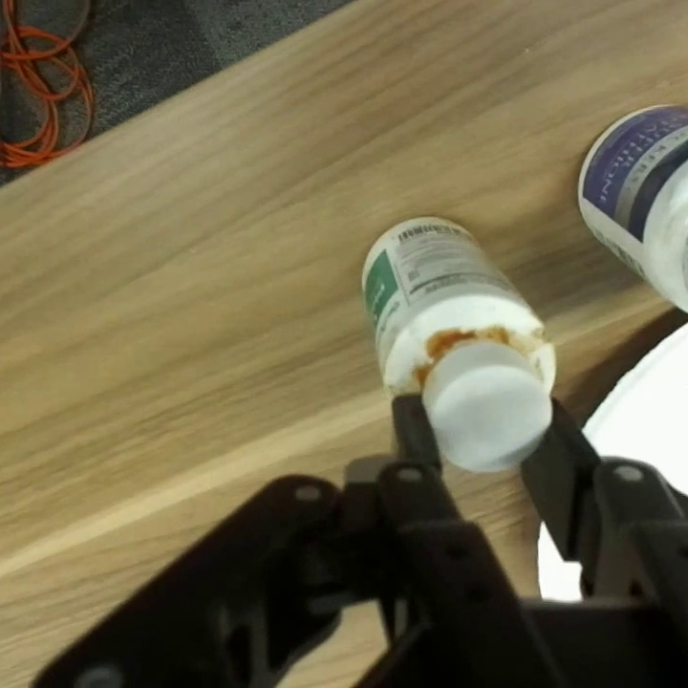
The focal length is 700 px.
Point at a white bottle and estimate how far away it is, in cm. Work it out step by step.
Pixel: (465, 350)
Edges: (396, 394), (518, 293)
Apparent span = sqrt((518 - 396)^2 + (394 - 293)^2) = 158 px
True span: about 3.9 cm
Depth = focal length * true span / apparent span = 700 * 3.9 / 158 = 17.3 cm
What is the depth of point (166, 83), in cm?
122.7
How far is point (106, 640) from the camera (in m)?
0.09
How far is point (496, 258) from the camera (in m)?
0.23
